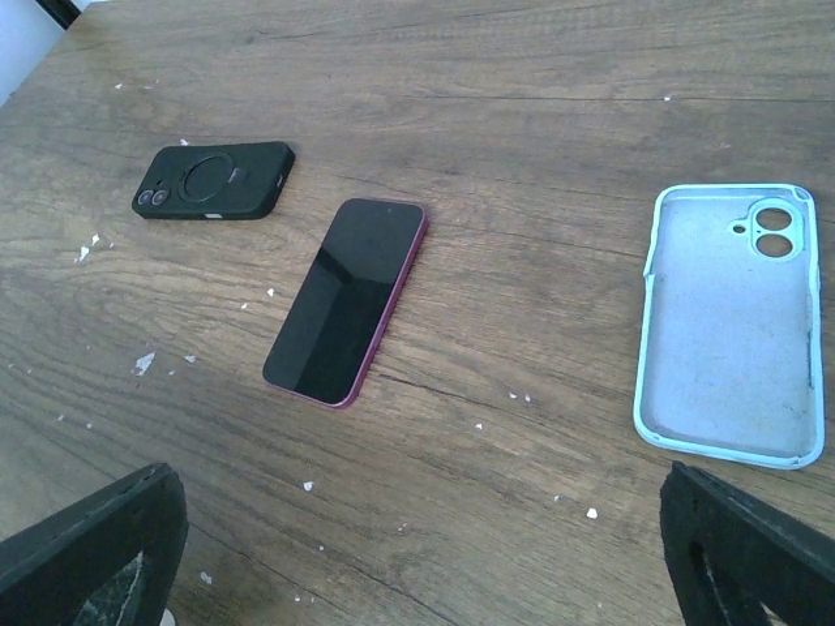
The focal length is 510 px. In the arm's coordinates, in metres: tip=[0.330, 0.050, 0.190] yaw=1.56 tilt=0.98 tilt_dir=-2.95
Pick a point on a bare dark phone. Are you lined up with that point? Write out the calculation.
Bare dark phone: pixel (347, 300)
Where the gripper would land if it went straight down: (528, 559)
Error right in the picture ≈ -0.101 m
Error up in the picture ≈ 0.156 m
Picture right, in the arm's axes = (cos(yaw), sin(yaw)) = (cos(1.56), sin(1.56)) = (0.011, 1.000)
Picture up, in the arm's axes = (-sin(yaw), cos(yaw)) = (-1.000, 0.011)
Move = error right × picture right + error up × picture up = -0.101 × (0.011, 1.000) + 0.156 × (-1.000, 0.011) = (-0.157, -0.099) m
Goal = tip + move = (0.330, 0.050) + (-0.157, -0.099) = (0.173, -0.049) m
Distance to move = √((-0.157)² + (-0.099)²) = 0.186 m
Lined up (within 0.02 m)? 0.186 ≥ 0.02, so no
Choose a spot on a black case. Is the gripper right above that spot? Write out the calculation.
Black case: pixel (215, 180)
Where the gripper would land if it went straight down: (528, 559)
Error right in the picture ≈ -0.231 m
Error up in the picture ≈ 0.294 m
Picture right, in the arm's axes = (cos(yaw), sin(yaw)) = (cos(1.56), sin(1.56)) = (0.011, 1.000)
Picture up, in the arm's axes = (-sin(yaw), cos(yaw)) = (-1.000, 0.011)
Move = error right × picture right + error up × picture up = -0.231 × (0.011, 1.000) + 0.294 × (-1.000, 0.011) = (-0.297, -0.228) m
Goal = tip + move = (0.330, 0.050) + (-0.297, -0.228) = (0.033, -0.178) m
Distance to move = √((-0.297)² + (-0.228)²) = 0.374 m
Lined up (within 0.02 m)? 0.374 ≥ 0.02, so no
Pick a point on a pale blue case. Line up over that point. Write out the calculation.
Pale blue case: pixel (729, 339)
Where the gripper would land if it went straight down: (528, 559)
Error right in the picture ≈ 0.111 m
Error up in the picture ≈ 0.097 m
Picture right, in the arm's axes = (cos(yaw), sin(yaw)) = (cos(1.56), sin(1.56)) = (0.011, 1.000)
Picture up, in the arm's axes = (-sin(yaw), cos(yaw)) = (-1.000, 0.011)
Move = error right × picture right + error up × picture up = 0.111 × (0.011, 1.000) + 0.097 × (-1.000, 0.011) = (-0.096, 0.112) m
Goal = tip + move = (0.330, 0.050) + (-0.096, 0.112) = (0.234, 0.162) m
Distance to move = √((-0.096)² + 0.112²) = 0.148 m
Already lined up (within 0.02 m)? 0.148 ≥ 0.02, so no
